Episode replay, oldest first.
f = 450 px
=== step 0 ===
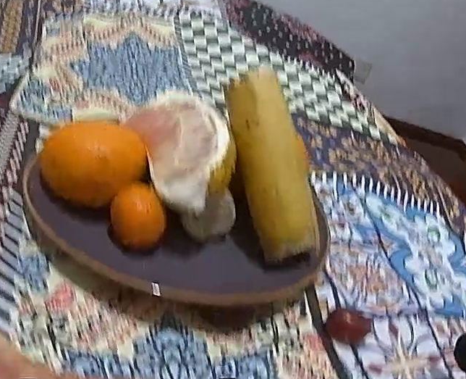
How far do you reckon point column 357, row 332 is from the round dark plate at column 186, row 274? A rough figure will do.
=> About 4 in
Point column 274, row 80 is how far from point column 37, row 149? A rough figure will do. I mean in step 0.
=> About 7 in
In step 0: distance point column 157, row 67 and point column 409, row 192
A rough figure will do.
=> About 11 in
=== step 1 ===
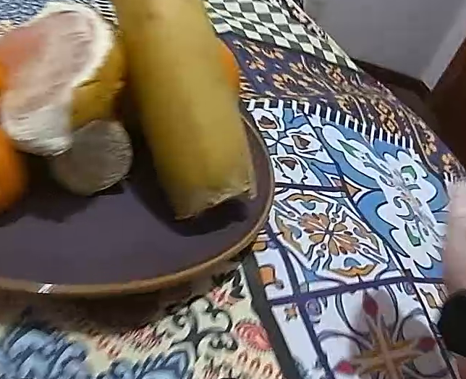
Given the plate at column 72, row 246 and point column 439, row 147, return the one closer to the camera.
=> The plate at column 72, row 246
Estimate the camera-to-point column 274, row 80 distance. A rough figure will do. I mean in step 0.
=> About 10 in
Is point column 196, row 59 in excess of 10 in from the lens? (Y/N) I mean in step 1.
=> N
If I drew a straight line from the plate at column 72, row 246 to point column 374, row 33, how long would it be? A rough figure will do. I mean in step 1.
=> About 80 in
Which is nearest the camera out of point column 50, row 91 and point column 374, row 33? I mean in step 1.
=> Point column 50, row 91
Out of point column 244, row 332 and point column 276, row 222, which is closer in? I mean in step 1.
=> Point column 244, row 332
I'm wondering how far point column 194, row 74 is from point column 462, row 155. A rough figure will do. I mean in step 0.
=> About 86 in
